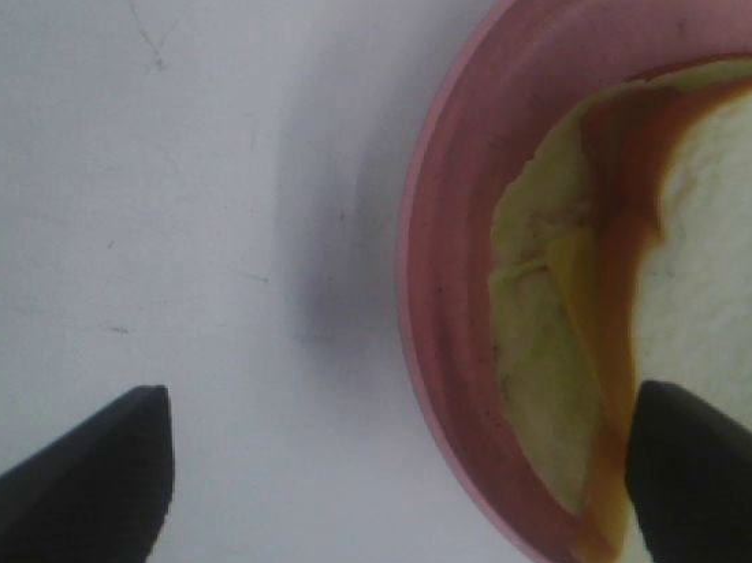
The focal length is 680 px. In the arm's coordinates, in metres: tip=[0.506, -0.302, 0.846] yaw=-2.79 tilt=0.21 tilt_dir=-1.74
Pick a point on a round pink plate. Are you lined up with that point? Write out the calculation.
Round pink plate: at (443, 201)
Where the gripper would land: (362, 300)
Gap right in the image ≈ 0.023 m
Gap up in the image ≈ 0.032 m
Image right, in the arm's axes = (cos(yaw), sin(yaw)) = (cos(-2.79), sin(-2.79)) = (-0.939, -0.344)
Image up, in the arm's axes = (-sin(yaw), cos(yaw)) = (0.344, -0.939)
Move = gap right * image right + gap up * image up = 0.023 * (-0.939, -0.344) + 0.032 * (0.344, -0.939) = (-0.011, -0.038) m
Goal = tip + move = (0.506, -0.302) + (-0.011, -0.038) = (0.495, -0.340) m
Distance to move = sqrt((-0.011)^2 + (-0.038)^2) = 0.040 m
Lined up (within 0.02 m)? 0.040 >= 0.02, so no
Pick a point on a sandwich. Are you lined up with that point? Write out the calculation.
Sandwich: at (744, 310)
Where the gripper would land: (362, 300)
Gap right in the image ≈ 0.095 m
Gap up in the image ≈ 0.007 m
Image right, in the arm's axes = (cos(yaw), sin(yaw)) = (cos(-2.79), sin(-2.79)) = (-0.939, -0.344)
Image up, in the arm's axes = (-sin(yaw), cos(yaw)) = (0.344, -0.939)
Move = gap right * image right + gap up * image up = 0.095 * (-0.939, -0.344) + 0.007 * (0.344, -0.939) = (-0.087, -0.039) m
Goal = tip + move = (0.506, -0.302) + (-0.087, -0.039) = (0.419, -0.341) m
Distance to move = sqrt((-0.087)^2 + (-0.039)^2) = 0.095 m
Lined up (within 0.02 m)? 0.095 >= 0.02, so no
